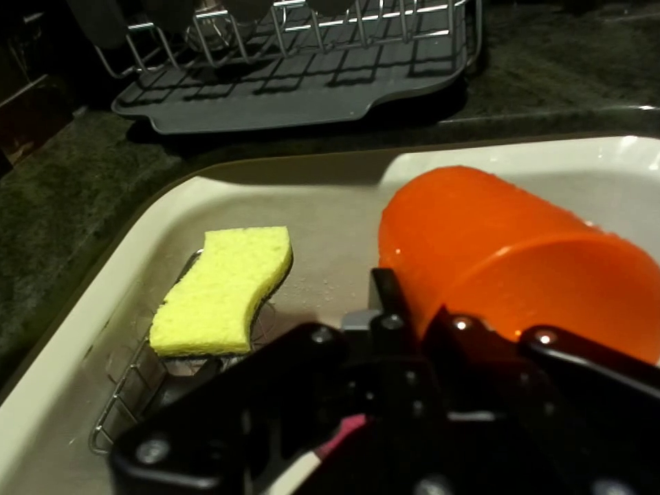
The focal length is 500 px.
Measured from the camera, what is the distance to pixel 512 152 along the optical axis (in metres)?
0.395

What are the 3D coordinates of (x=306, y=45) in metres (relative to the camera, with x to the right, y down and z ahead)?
(-0.024, -0.197, 0.490)

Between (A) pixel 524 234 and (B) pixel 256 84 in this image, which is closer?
(A) pixel 524 234

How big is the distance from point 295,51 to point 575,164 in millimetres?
234

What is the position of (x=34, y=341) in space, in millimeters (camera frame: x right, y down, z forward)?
(-169, 54, 280)

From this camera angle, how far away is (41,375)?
27.7 centimetres

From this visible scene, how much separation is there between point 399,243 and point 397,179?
0.805 feet

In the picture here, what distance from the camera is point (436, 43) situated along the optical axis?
445mm

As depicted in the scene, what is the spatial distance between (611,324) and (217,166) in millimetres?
332

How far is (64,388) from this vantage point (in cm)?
28.3

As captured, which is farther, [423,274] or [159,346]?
[159,346]

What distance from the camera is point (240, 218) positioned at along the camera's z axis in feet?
1.457

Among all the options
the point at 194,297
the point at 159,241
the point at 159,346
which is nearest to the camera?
the point at 159,346

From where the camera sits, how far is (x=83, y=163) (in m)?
0.422

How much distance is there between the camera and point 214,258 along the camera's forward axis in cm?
37.4

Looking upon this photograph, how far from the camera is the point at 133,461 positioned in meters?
0.079

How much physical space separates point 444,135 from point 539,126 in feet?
0.223

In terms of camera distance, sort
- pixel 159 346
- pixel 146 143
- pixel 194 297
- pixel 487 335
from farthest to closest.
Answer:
pixel 146 143 > pixel 194 297 > pixel 159 346 > pixel 487 335

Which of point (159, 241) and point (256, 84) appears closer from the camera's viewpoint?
point (159, 241)

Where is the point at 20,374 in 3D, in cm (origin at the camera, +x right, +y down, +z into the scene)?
(-17.1, 7.0, 26.9)

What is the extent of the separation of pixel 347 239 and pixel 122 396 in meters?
0.222

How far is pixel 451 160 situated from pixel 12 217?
13.30 inches

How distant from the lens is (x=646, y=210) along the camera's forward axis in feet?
1.214
